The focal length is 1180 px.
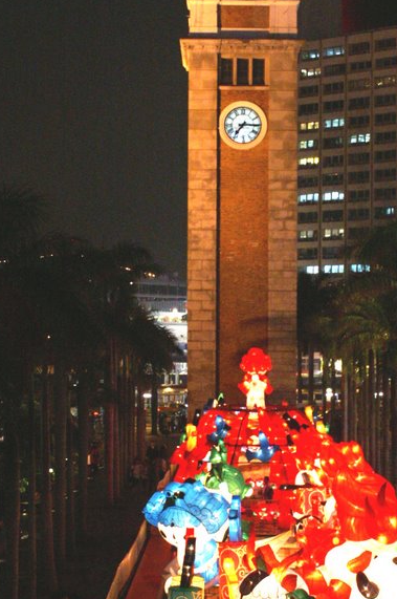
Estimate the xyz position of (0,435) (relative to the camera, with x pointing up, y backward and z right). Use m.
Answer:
(-4.84, -42.30, -7.02)

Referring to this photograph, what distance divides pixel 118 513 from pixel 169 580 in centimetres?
1646

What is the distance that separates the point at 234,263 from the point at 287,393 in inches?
190

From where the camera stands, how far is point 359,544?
42.8ft

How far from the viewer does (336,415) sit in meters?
63.8

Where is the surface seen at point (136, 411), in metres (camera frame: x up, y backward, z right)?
(-4.76, -50.24, -2.62)

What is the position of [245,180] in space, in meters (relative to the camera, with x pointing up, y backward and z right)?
(4.07, -40.53, 1.62)

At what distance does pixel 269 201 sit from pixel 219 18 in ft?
22.1

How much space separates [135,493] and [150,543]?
40.2 feet

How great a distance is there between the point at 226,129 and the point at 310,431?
18750 millimetres

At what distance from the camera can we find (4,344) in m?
15.2

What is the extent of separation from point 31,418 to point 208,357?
19751 millimetres

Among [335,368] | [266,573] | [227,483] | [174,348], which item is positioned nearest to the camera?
[266,573]

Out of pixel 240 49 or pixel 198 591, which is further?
pixel 240 49

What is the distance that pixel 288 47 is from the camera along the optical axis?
4054 cm

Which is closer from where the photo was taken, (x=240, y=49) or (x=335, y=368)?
(x=240, y=49)

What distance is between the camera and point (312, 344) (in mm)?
58336

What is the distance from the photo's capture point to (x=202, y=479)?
63.3 feet

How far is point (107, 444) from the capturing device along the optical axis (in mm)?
35601

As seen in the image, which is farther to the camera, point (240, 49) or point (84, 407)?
point (240, 49)

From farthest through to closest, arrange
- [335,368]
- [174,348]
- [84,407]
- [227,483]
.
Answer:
[335,368] > [174,348] > [84,407] > [227,483]

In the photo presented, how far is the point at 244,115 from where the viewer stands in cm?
4063

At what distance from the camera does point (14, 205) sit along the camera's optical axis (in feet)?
47.0
